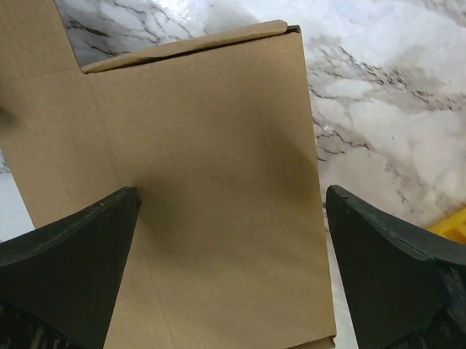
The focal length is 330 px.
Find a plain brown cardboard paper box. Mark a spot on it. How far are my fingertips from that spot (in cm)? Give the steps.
Where the fingertips would meet: pixel (230, 192), depth: about 14.9 cm
Plain brown cardboard paper box: pixel (201, 123), depth: about 14.4 cm
Forward = object depth - fingertip depth = 14.4 - 14.9 = -0.5 cm
Right of the fingertips: about -1.2 cm
Down from the fingertips: about -3.0 cm
Distance = sqrt(forward^2 + right^2 + down^2) = sqrt((-0.5)^2 + (-1.2)^2 + (-3.0)^2) = 3.3 cm
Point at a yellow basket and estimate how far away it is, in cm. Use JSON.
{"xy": [457, 228], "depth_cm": 21.5}
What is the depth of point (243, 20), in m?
0.187
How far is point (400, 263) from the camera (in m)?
0.077
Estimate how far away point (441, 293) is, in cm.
6.1
